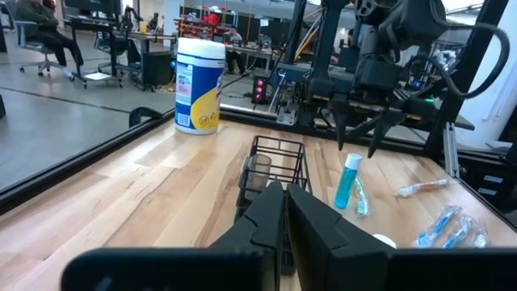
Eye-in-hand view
how far left-right is the blue white-capped bottle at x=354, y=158 relative to the hand -> right by 139 mm
How far in front of the end effector tip, along its axis, is the blue white-capped bottle? -> 292 mm
